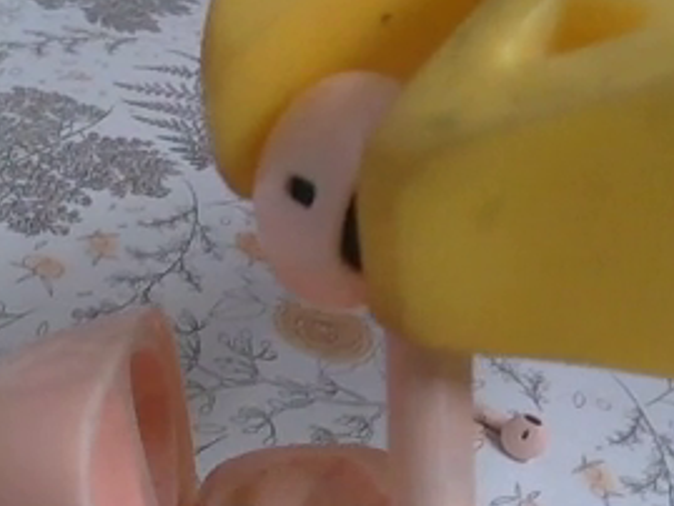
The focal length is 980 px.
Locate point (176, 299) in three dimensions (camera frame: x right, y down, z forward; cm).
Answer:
(-5.9, 1.7, 35.9)

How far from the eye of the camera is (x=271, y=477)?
0.085 metres

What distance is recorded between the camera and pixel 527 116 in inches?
1.92

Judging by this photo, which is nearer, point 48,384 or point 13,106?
point 48,384

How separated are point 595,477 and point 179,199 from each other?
20.5 centimetres

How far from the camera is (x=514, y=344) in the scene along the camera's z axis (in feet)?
0.195

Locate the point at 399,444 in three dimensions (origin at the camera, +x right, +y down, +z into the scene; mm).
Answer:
(4, 14, 69)

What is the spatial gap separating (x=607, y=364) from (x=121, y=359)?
3.3 centimetres

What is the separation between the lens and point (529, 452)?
1.111 ft

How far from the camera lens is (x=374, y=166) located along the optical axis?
0.173ft

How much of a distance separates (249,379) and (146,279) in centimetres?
6.2

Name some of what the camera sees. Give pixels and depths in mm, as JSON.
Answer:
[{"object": "earbud", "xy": [432, 427], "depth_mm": 67}]

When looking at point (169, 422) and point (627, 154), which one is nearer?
point (627, 154)

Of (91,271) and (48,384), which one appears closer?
(48,384)

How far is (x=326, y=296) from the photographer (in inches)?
2.43

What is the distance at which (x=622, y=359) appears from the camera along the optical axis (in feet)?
0.196

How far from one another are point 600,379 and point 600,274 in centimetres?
36.6

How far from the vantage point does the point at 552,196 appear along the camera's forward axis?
51 mm
